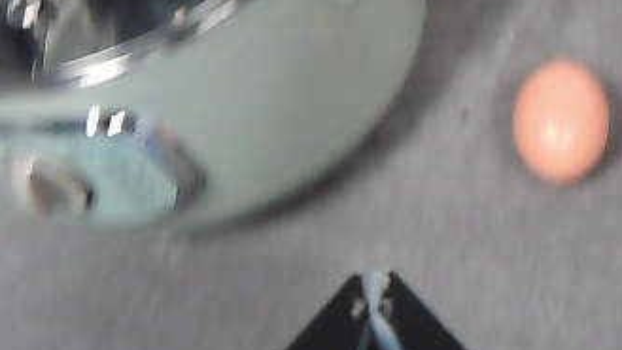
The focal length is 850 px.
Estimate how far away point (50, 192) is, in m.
0.357
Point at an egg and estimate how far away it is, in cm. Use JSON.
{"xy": [562, 122], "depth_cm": 37.2}
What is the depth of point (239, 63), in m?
0.336
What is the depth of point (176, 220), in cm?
39.3
